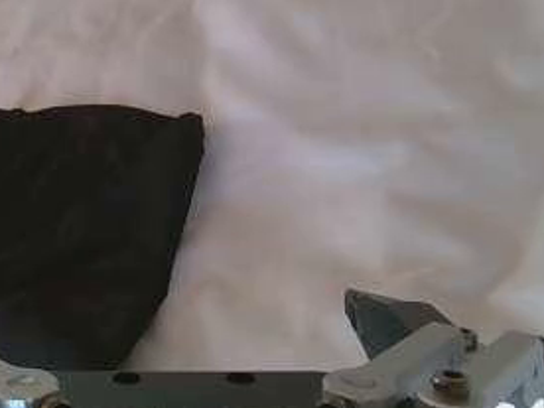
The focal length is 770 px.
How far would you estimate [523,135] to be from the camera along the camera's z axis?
377 mm

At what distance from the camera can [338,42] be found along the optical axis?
0.48 meters

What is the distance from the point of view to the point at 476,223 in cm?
34.9

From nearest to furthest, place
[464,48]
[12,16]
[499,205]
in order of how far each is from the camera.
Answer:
[499,205] → [464,48] → [12,16]

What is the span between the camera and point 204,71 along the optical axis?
1.655 feet

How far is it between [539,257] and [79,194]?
24.8 cm

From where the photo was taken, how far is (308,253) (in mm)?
372

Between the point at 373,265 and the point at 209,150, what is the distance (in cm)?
14.1

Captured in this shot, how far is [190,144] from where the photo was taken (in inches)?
17.57

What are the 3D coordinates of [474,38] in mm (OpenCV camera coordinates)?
(108, -91, 437)

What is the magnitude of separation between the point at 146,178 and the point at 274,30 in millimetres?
142

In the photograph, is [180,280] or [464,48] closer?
[180,280]

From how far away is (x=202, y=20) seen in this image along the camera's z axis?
54.7 cm

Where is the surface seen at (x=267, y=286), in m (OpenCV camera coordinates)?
(-0.003, 0.038, 0.367)

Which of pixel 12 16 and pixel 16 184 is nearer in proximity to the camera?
pixel 16 184

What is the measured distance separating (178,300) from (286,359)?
0.07 m

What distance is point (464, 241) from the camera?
1.125 ft

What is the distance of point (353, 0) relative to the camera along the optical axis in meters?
0.50

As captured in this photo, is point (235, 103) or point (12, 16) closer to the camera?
point (235, 103)

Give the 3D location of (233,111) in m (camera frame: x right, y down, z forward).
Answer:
(-0.024, -0.056, 0.469)

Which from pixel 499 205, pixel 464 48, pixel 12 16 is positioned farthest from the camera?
pixel 12 16

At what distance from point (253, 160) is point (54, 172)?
0.13 metres

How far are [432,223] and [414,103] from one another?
0.09m
